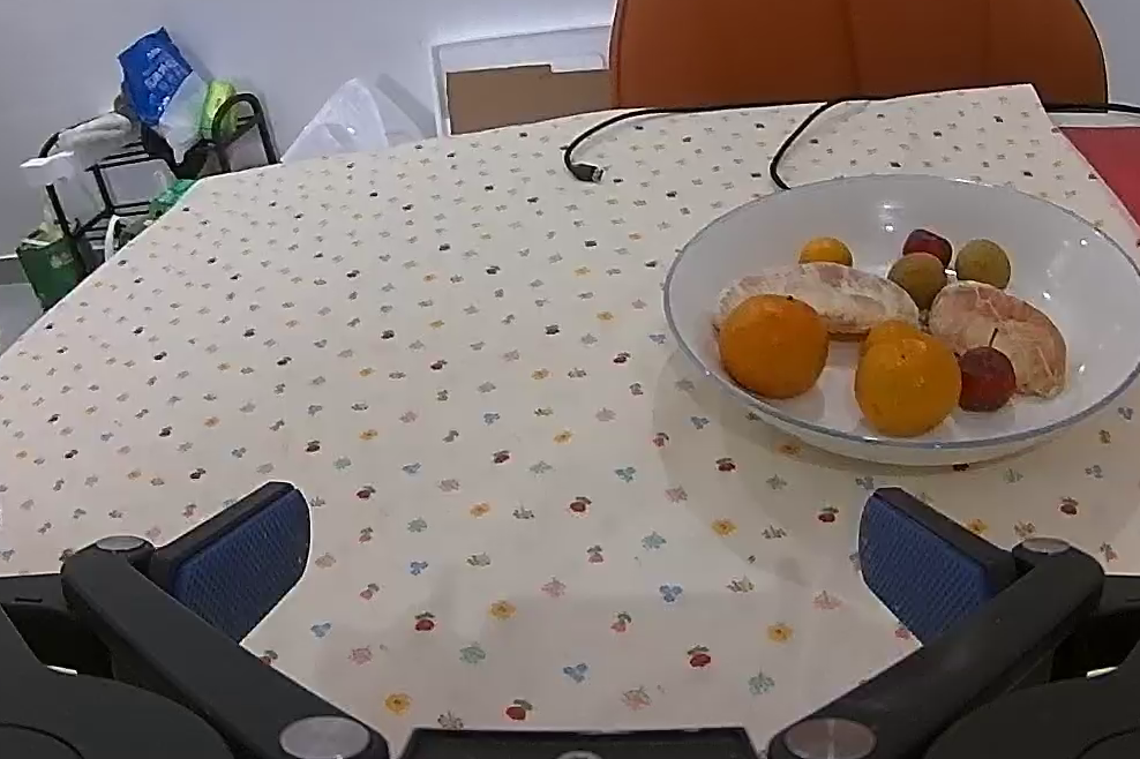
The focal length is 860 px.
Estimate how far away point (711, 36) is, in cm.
69.8
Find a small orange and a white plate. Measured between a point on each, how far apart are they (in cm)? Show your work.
Small orange: pixel (775, 343), depth ≈ 31.5 cm
White plate: pixel (1071, 270), depth ≈ 34.2 cm
Gap across the image ≈ 15.0 cm
Depth gap = 34.2 - 31.5 = 2.7 cm
Distance = √(gap across the image² + depth gap²) = √(15.0² + 2.7²) = 15.2 cm
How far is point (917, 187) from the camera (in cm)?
40.6
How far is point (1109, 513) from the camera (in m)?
0.25
